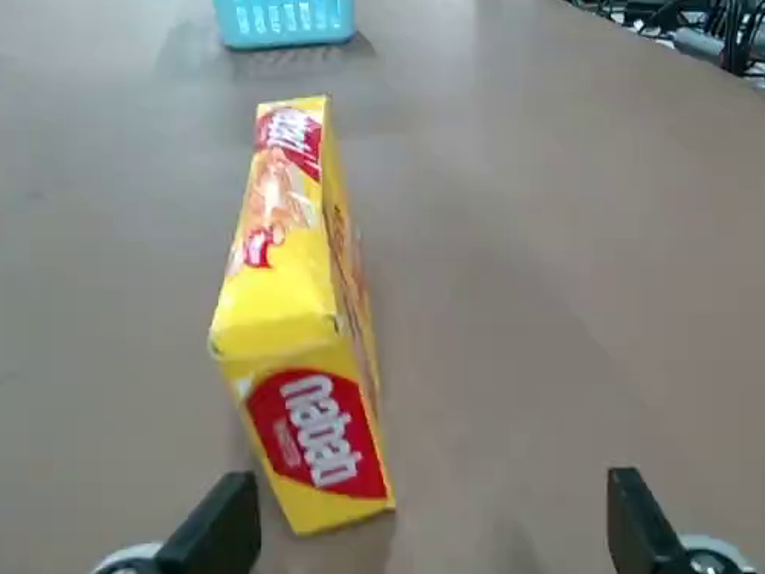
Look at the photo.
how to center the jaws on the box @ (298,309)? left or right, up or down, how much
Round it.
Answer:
4 cm to the left and 4 cm up
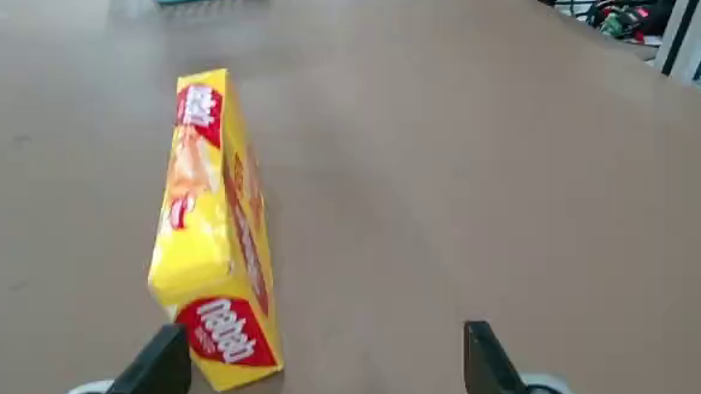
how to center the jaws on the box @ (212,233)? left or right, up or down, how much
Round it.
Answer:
6 cm to the left and 2 cm up
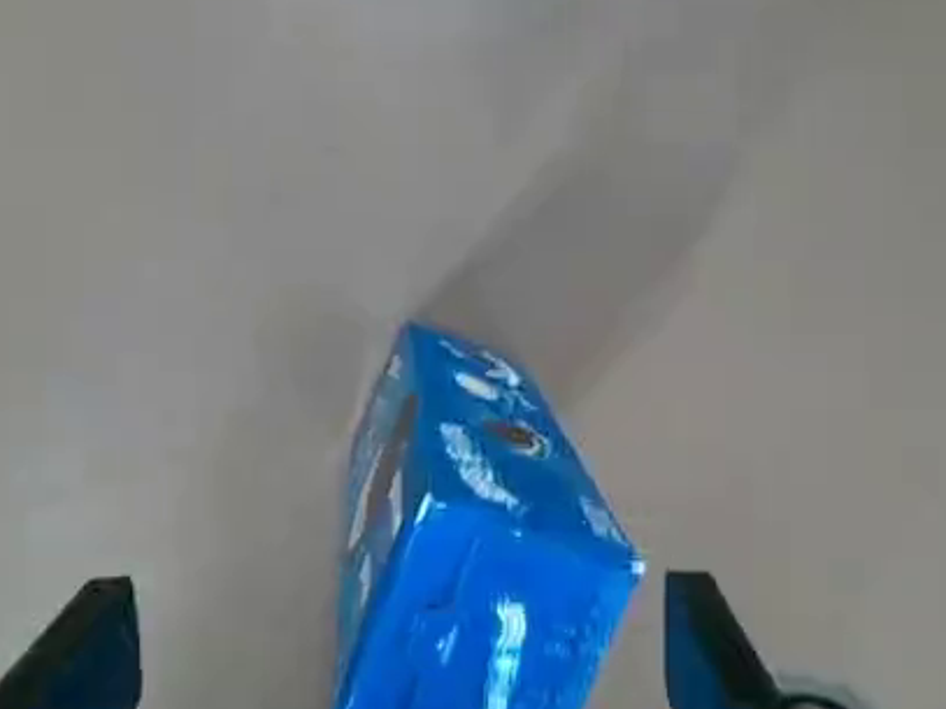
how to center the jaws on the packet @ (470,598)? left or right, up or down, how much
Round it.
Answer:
1 cm to the right and 2 cm down
